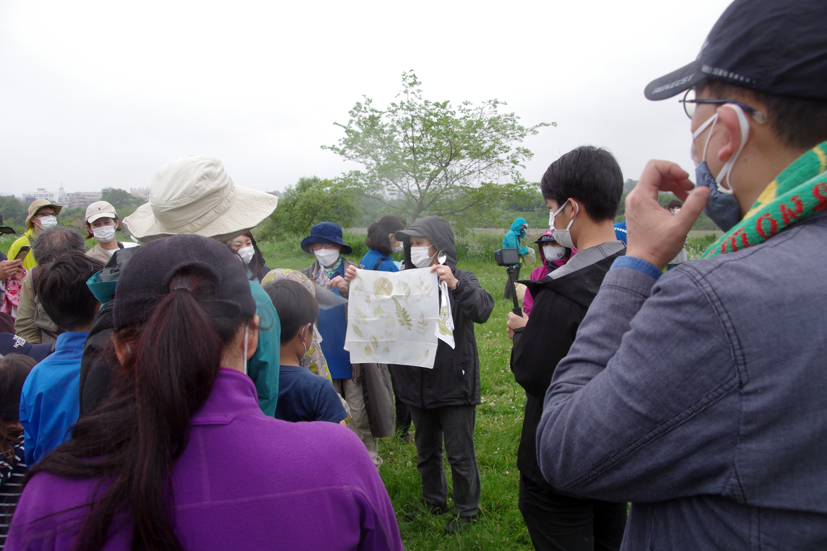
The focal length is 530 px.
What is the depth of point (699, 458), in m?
0.643
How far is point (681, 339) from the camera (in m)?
0.635
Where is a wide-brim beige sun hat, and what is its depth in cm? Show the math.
Location: (198, 203)
Edge pixels: (123, 220), (277, 200)
Span in the image = sqrt((277 - 123)^2 + (220 - 200)^2) = 155 px
True span: about 39.8 cm
Distance from the camera = focal length * true span / span in the image = 530 * 39.8 / 155 = 136.1 cm
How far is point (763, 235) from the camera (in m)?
0.650
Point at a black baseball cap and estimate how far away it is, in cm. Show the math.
Location: (172, 262)
Edge pixels: (117, 282), (246, 275)
Span in the image = sqrt((246 - 117)^2 + (282 - 275)^2) = 129 px
True span: about 20.0 cm
Distance from the camera = focal length * true span / span in the image = 530 * 20.0 / 129 = 82.2 cm
